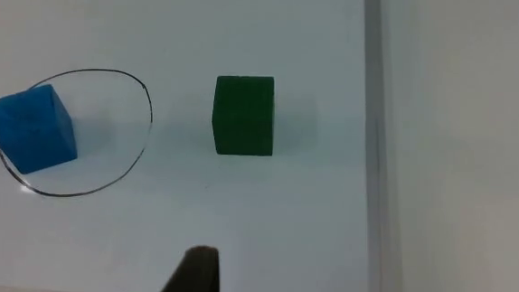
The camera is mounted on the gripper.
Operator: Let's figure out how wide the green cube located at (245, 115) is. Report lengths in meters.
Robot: Around 0.05 meters.
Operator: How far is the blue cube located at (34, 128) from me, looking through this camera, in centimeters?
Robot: Around 44 centimeters.
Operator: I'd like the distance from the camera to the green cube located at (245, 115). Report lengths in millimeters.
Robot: Around 431 millimeters.
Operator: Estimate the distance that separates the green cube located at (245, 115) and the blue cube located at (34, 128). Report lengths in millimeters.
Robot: Around 168 millimeters.
